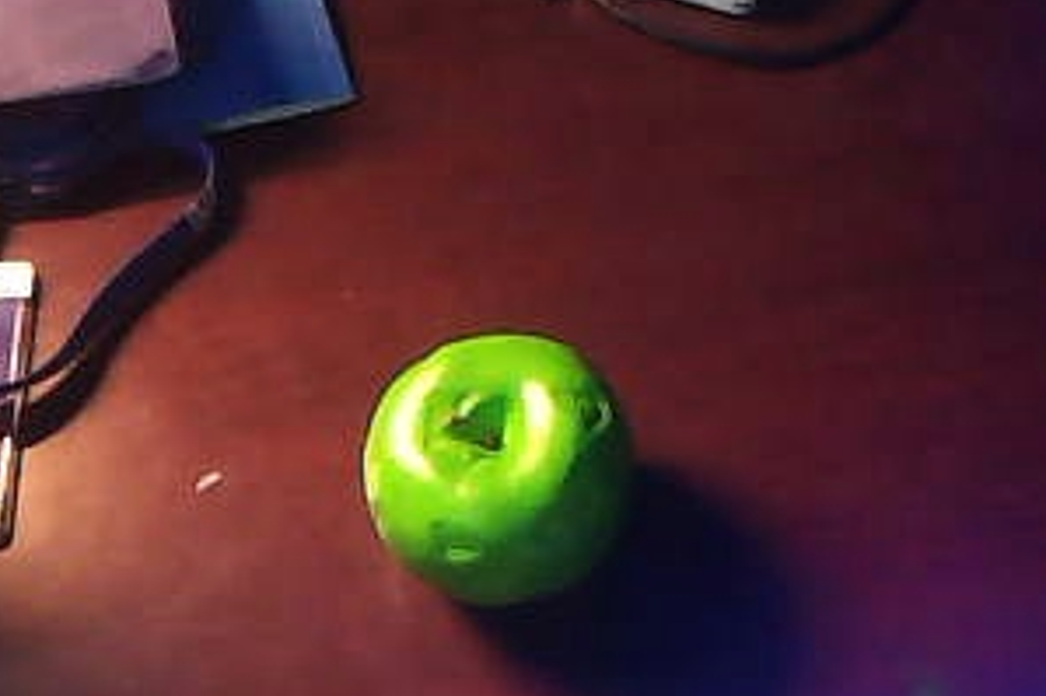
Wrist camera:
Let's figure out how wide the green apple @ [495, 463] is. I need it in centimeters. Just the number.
7.8
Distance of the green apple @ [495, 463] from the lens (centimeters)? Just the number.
46.3
